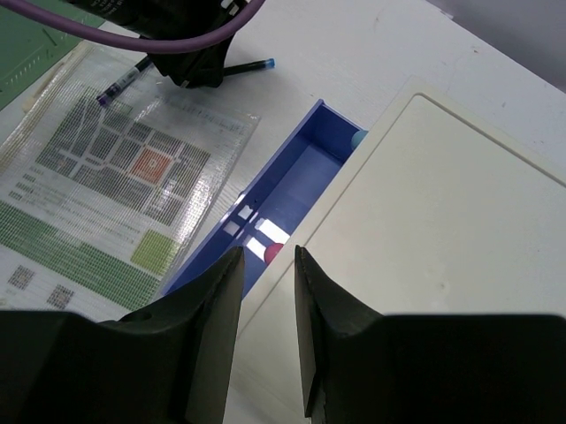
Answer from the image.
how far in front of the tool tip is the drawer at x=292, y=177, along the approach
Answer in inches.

8 in

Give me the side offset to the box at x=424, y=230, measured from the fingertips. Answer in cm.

9 cm to the right

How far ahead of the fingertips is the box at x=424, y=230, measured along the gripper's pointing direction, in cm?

4 cm

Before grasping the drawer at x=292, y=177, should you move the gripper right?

yes

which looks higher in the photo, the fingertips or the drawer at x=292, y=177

the drawer at x=292, y=177

